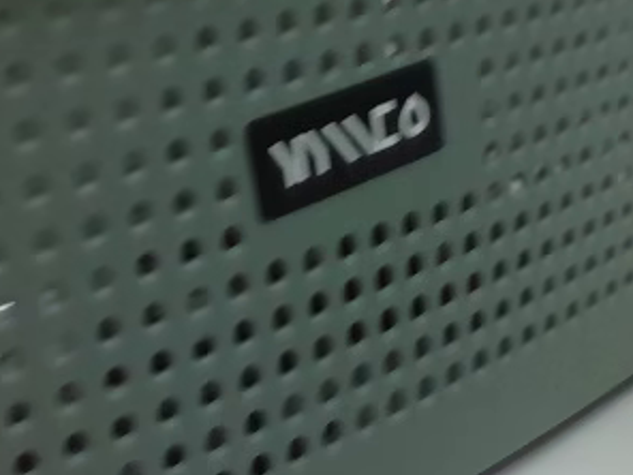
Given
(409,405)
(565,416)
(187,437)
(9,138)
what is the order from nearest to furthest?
(9,138)
(187,437)
(409,405)
(565,416)

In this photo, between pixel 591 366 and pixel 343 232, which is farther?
pixel 591 366

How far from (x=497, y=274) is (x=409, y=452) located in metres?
0.051

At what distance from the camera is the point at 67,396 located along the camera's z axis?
25.1 cm

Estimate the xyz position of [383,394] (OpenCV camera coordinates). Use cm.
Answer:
(1.6, 3.7, 30.5)

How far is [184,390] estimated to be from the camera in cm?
26.7

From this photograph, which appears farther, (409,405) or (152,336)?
(409,405)

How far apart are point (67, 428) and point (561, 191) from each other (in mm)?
153

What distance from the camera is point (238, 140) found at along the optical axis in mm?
266

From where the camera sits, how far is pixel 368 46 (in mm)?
286

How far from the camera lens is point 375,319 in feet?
0.980

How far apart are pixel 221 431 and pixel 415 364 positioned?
0.057m

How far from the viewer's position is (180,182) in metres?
0.258

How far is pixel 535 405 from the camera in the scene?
0.350m

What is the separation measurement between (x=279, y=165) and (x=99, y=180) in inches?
1.67

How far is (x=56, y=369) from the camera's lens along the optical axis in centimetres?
24.8

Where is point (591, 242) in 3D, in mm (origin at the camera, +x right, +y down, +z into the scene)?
(75, 1, 356)

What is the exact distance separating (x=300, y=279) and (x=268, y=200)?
0.020 meters

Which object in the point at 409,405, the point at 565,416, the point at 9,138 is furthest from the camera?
the point at 565,416

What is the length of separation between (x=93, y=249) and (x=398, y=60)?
0.086 meters

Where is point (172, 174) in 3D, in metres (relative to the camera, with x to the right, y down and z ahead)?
(-0.029, -0.012, 0.257)

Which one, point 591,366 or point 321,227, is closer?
point 321,227

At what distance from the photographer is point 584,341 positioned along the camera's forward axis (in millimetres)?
362
